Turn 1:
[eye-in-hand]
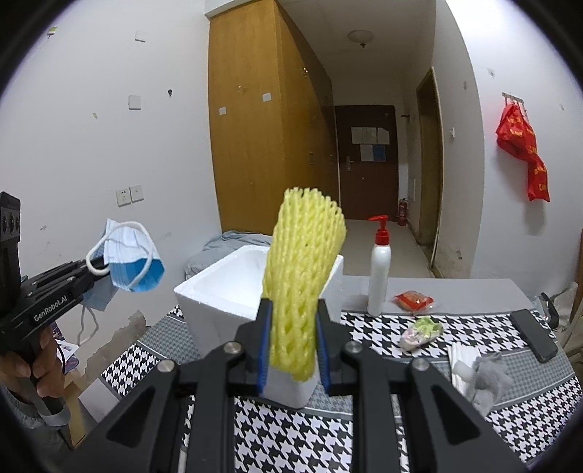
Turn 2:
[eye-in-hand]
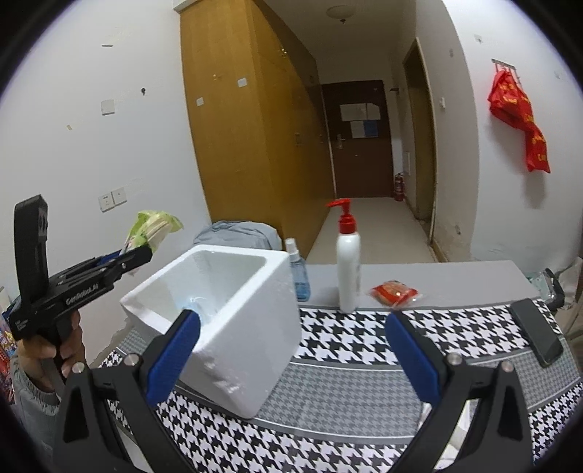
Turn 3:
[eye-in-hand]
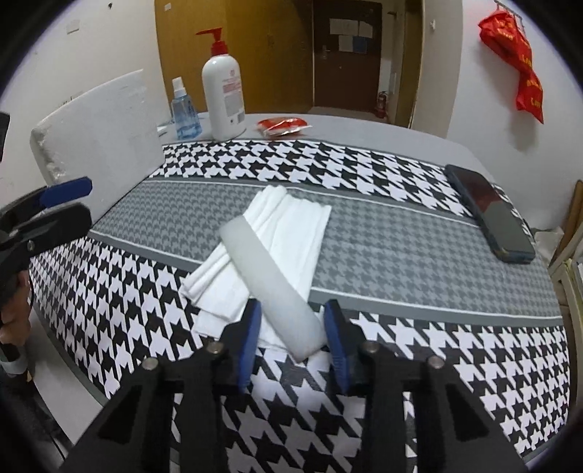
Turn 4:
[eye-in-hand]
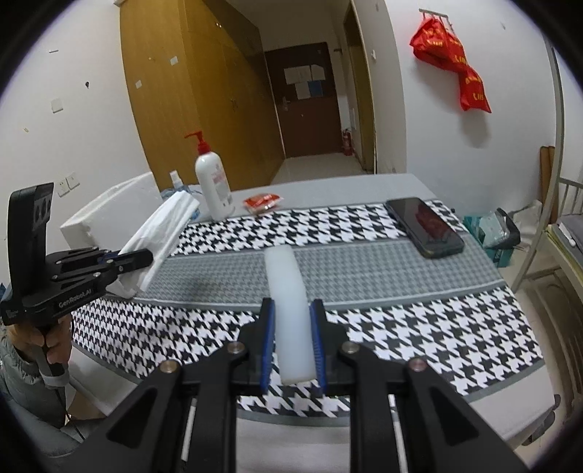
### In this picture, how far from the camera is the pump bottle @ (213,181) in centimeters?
42.0

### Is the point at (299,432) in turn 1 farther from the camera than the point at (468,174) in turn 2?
No

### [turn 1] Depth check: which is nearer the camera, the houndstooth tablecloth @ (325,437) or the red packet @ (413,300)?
houndstooth tablecloth

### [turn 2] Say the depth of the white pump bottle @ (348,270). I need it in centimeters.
34.5

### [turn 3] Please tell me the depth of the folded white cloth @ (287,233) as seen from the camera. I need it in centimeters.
16.5

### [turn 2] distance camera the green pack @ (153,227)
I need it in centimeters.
20.0

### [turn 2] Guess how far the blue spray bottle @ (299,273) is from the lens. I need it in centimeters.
42.7

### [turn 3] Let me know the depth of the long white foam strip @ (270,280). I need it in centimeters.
13.3

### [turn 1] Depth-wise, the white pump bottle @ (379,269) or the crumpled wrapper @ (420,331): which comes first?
crumpled wrapper

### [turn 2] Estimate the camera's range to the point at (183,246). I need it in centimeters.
140.7

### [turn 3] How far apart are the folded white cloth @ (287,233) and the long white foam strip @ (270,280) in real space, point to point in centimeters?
4.5

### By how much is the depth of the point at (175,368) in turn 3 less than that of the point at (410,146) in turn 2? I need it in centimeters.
241.9

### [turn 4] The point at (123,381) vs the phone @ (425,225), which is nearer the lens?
point at (123,381)

